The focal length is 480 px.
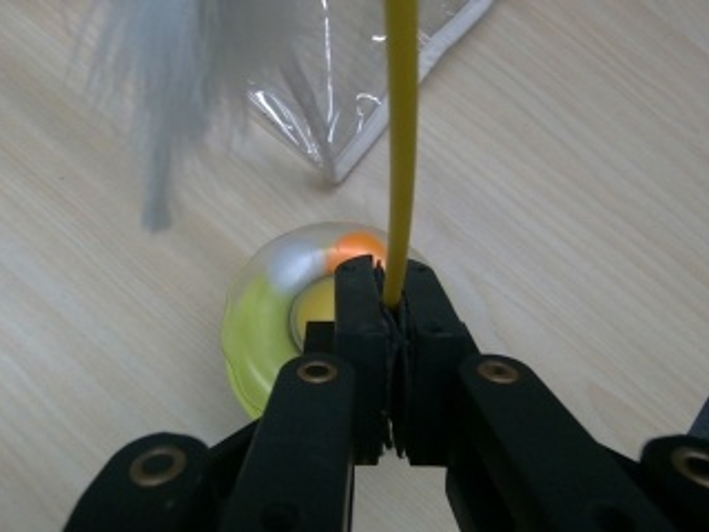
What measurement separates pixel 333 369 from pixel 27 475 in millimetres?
214

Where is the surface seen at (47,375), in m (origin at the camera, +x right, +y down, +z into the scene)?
(-0.145, 0.052, 0.221)

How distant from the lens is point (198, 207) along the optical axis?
246 millimetres

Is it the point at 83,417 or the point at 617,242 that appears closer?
the point at 83,417

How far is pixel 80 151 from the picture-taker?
0.244 metres

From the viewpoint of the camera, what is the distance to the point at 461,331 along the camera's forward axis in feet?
0.267

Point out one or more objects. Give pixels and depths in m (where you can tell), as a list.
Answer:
- thin yellow wand [402,142]
- white feather [169,76]: 0.258 m
- orange ball [357,244]

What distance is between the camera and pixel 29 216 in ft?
0.767

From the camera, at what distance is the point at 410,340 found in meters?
0.084

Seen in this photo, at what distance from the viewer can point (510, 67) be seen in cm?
28.9

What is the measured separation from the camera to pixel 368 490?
23.3 centimetres

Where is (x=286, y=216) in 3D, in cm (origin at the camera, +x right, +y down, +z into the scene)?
(-3.5, -2.6, 25.2)

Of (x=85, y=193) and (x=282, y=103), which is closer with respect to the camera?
(x=85, y=193)

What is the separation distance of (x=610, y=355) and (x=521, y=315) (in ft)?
0.173

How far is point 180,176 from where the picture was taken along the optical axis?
24.8 cm

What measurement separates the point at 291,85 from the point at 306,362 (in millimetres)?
221

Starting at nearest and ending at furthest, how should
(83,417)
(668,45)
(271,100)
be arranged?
(83,417) → (271,100) → (668,45)

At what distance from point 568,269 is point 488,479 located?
0.225 meters
